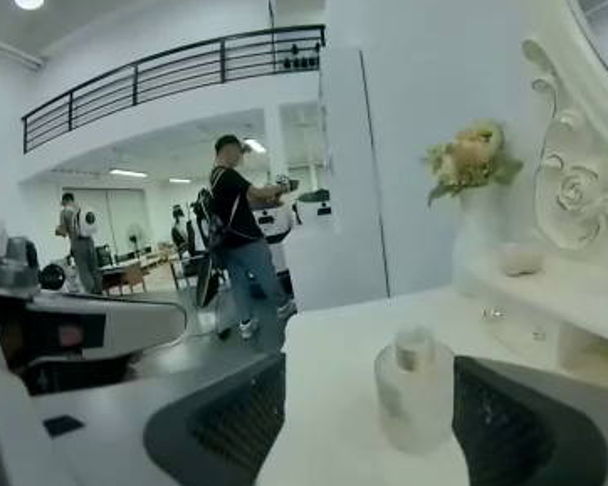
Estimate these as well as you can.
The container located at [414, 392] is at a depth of sixteen centimetres.
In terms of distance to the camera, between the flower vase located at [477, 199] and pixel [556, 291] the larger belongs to the flower vase located at [477, 199].
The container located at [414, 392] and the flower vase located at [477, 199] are thirty-six centimetres apart.
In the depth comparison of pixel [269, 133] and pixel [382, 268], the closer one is pixel [382, 268].
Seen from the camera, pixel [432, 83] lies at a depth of fifty-seven centimetres.
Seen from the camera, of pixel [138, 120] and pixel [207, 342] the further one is pixel [138, 120].
